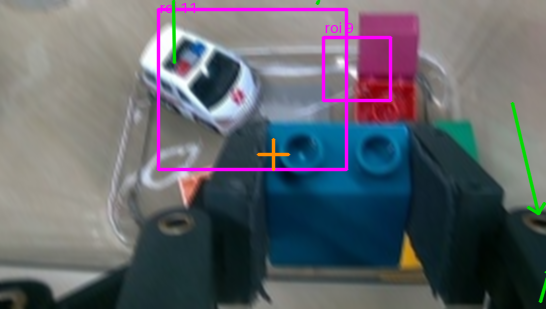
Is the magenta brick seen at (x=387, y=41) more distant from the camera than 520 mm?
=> no
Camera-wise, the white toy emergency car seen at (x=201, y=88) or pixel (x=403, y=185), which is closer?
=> pixel (x=403, y=185)
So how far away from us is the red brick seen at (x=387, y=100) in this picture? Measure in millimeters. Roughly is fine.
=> 218 mm
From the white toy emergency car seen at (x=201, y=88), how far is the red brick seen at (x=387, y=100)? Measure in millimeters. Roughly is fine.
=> 99 mm
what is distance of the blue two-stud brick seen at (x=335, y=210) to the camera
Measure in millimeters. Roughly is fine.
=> 91 mm
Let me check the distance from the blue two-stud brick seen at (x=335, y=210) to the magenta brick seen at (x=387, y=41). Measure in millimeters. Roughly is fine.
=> 153 mm
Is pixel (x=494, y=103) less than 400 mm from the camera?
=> yes
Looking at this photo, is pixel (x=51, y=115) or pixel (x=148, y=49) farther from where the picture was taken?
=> pixel (x=51, y=115)
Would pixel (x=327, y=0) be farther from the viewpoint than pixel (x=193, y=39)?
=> yes
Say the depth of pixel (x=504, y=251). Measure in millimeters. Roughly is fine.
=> 67 mm
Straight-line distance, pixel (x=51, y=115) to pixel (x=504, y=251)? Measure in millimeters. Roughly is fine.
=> 276 mm
